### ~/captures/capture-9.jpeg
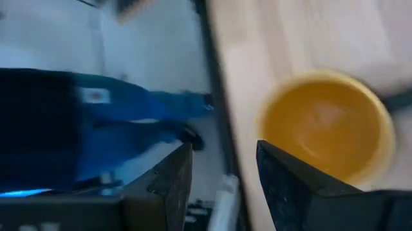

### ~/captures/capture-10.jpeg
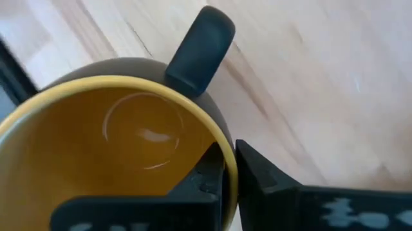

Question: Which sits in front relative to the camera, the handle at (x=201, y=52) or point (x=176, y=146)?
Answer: handle at (x=201, y=52)

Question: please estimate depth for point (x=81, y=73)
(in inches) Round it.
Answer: 3

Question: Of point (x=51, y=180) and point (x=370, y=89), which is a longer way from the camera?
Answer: point (x=370, y=89)

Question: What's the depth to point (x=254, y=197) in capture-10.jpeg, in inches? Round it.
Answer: 3

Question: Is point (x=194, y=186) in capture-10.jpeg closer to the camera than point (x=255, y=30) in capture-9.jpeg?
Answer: yes

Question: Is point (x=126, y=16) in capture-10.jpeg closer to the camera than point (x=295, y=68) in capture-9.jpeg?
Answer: yes

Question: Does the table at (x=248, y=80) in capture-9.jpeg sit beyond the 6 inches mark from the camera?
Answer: yes

